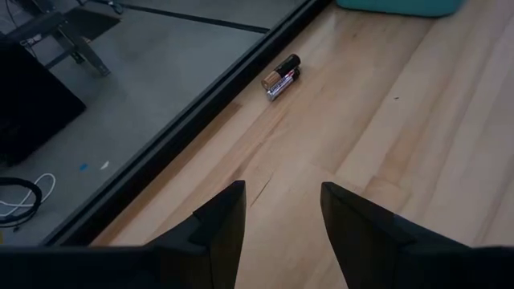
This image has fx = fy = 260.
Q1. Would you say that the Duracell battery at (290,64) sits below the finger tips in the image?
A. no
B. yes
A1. A

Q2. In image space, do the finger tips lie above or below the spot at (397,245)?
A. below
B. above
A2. B

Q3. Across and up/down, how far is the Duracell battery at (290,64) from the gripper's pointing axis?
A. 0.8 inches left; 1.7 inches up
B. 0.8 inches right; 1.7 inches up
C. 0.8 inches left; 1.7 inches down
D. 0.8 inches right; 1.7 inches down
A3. B

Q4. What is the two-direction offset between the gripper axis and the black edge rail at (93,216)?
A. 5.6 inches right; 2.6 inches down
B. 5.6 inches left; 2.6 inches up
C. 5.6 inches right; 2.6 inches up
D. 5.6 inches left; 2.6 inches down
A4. D

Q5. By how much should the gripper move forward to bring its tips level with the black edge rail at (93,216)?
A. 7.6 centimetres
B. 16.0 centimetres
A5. A

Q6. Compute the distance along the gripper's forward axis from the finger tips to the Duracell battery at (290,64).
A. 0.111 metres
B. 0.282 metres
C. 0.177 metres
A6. C

